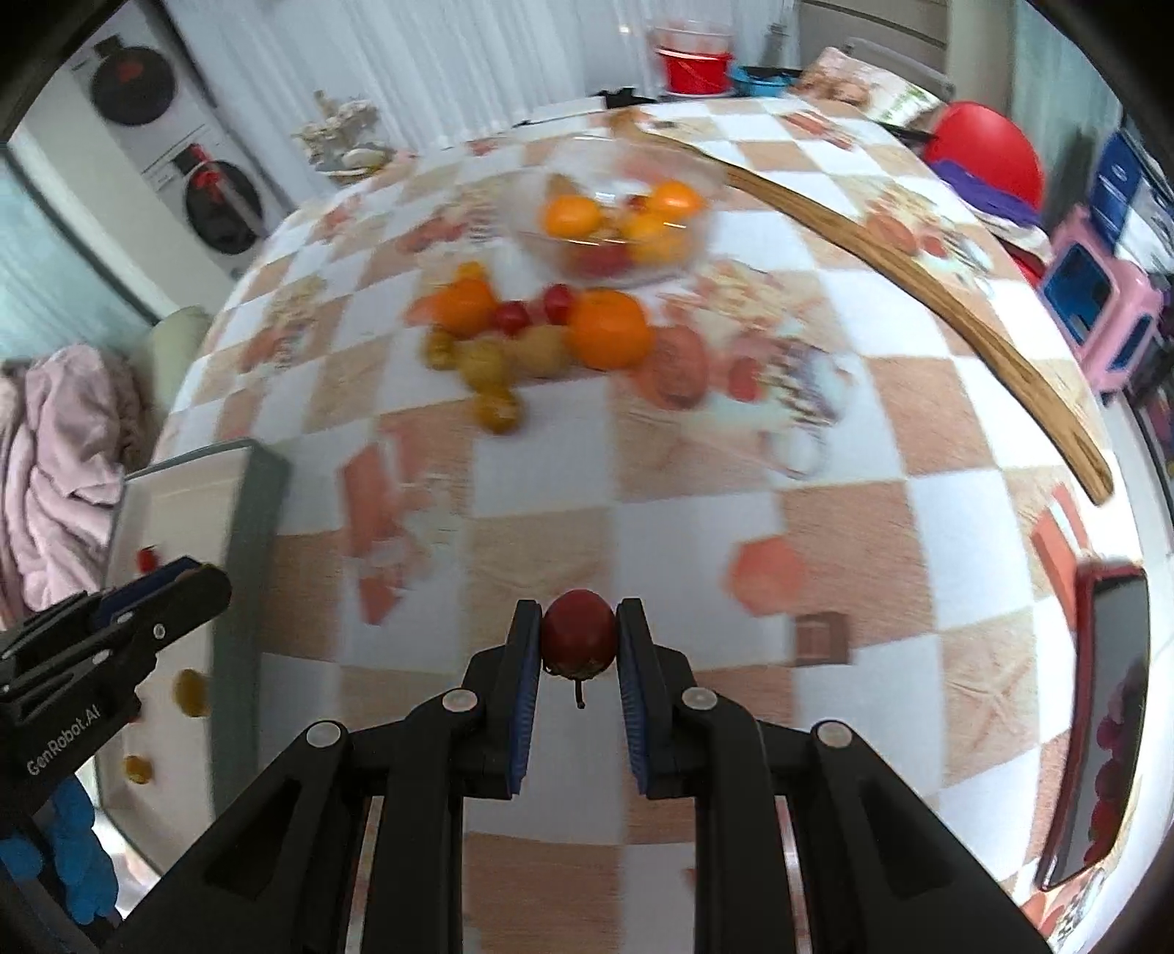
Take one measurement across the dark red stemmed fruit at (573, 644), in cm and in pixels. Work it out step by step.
True size ≈ 2.4 cm
Endpoints: (553, 676), (603, 599)
Size in the image = √((603 − 553)² + (676 − 599)²) = 92 px
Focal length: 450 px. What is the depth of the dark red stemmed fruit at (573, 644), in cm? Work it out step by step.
Depth = focal length × true size / size in the image = 450 × 2.4 / 92 = 11.7 cm
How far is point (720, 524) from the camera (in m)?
0.168
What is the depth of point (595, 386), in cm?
20.6
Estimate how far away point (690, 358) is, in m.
0.200
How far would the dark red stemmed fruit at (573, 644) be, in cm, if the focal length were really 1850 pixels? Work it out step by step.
Depth = focal length × true size / size in the image = 1850 × 2.4 / 92 = 48.3 cm
